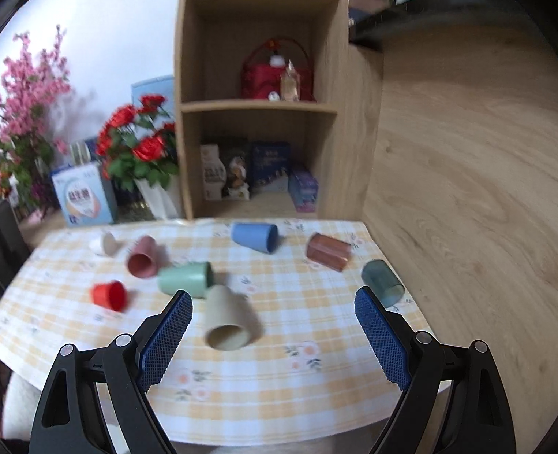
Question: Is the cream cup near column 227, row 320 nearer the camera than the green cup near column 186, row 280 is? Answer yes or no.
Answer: yes

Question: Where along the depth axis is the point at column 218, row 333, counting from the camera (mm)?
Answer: 344 millimeters

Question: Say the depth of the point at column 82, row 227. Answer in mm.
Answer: 670 millimeters

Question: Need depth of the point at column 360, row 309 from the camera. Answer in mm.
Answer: 107 millimeters

